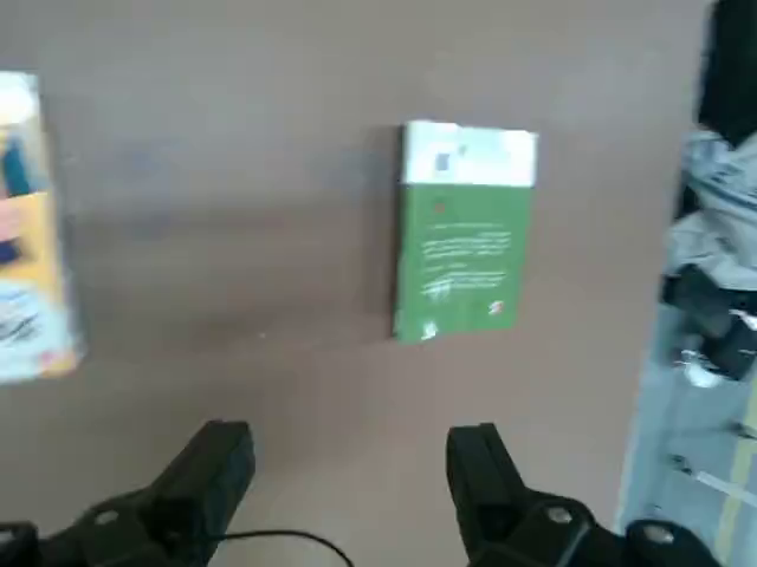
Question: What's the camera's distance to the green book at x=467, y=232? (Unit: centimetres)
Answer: ~53.1 cm.

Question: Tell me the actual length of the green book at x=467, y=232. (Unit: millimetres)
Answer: ~240 mm.

